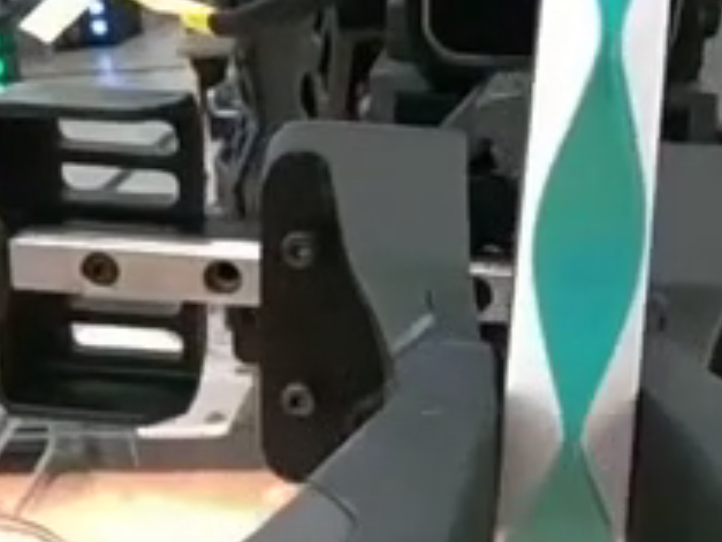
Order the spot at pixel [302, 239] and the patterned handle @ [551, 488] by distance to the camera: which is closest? the patterned handle @ [551, 488]
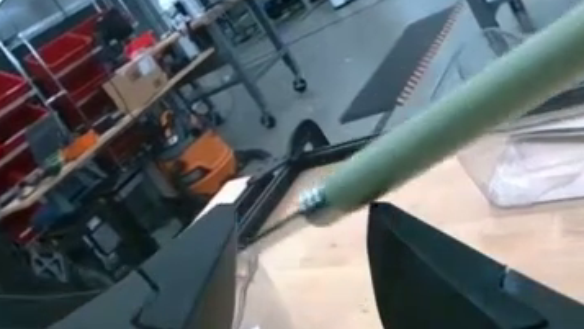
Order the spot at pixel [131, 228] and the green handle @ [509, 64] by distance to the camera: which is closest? the green handle @ [509, 64]
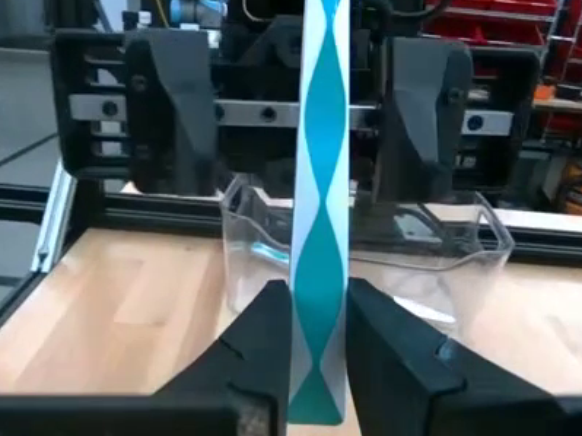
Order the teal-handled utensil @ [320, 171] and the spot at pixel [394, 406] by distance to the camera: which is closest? the spot at pixel [394, 406]
